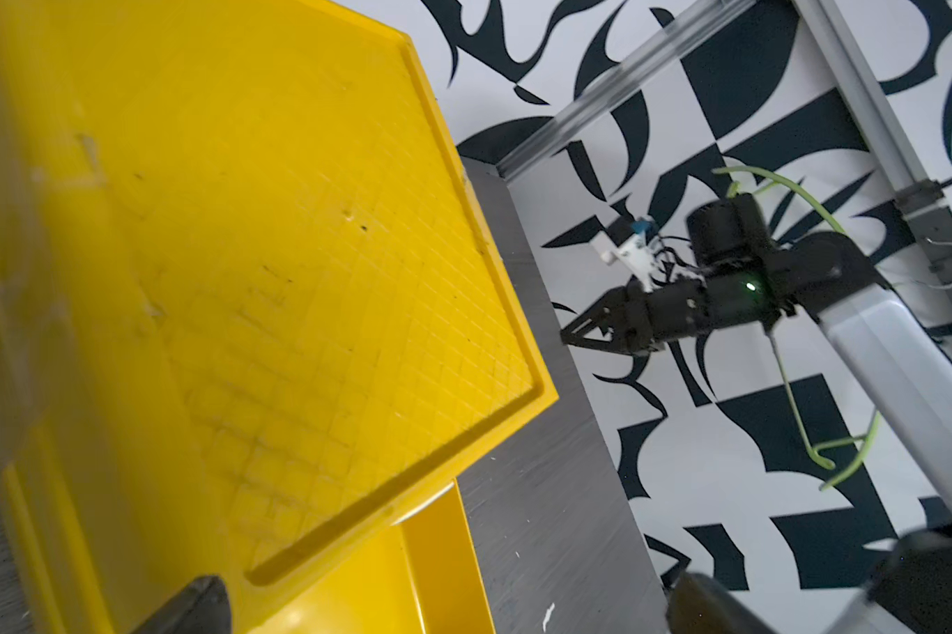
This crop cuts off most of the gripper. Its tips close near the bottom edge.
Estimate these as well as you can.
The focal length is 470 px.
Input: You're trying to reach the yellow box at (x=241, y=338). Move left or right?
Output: left
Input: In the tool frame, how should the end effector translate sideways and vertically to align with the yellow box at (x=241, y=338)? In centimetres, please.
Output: left: 5.8 centimetres; up: 2.7 centimetres
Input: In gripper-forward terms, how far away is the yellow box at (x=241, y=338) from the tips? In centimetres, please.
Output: 5.8 centimetres
